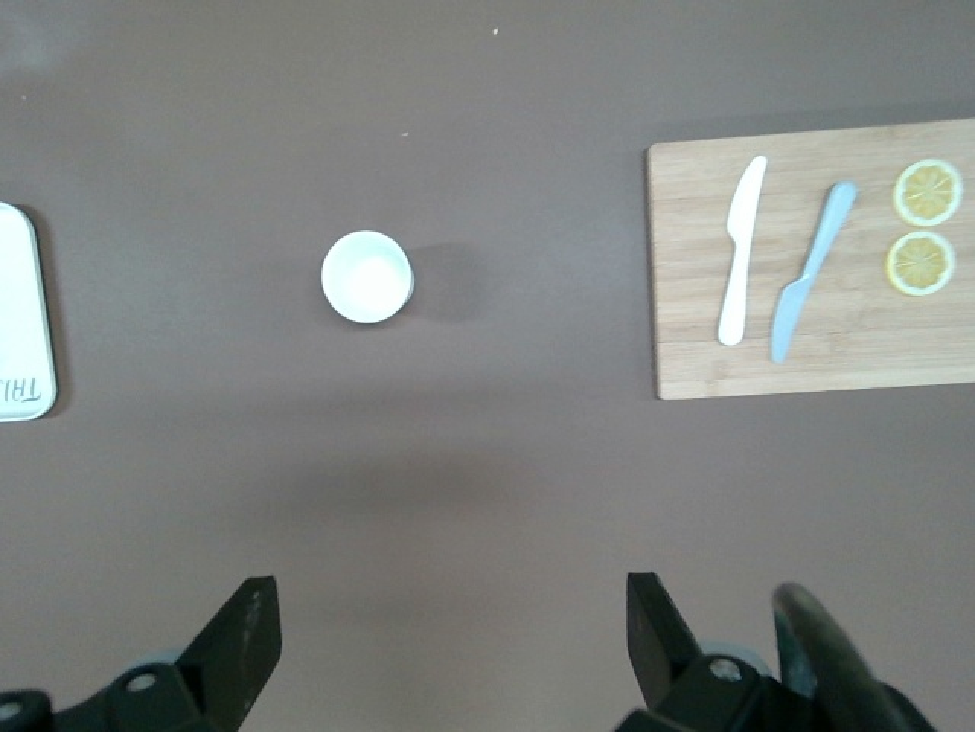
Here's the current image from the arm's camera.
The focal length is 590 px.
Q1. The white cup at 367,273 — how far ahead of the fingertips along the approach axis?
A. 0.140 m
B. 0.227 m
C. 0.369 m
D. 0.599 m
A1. C. 0.369 m

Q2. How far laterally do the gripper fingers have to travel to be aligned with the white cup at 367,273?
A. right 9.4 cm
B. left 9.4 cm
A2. B. left 9.4 cm

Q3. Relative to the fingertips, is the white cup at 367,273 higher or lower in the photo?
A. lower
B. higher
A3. B. higher

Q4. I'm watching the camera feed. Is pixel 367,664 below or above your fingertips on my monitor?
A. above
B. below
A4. B. below

